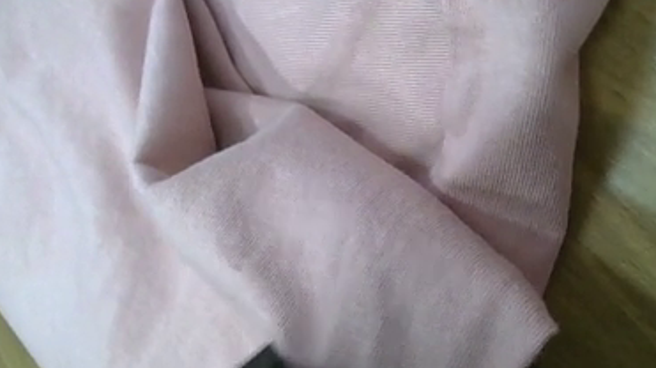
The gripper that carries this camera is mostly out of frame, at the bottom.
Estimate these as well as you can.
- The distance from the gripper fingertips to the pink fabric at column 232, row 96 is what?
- 8.8 centimetres
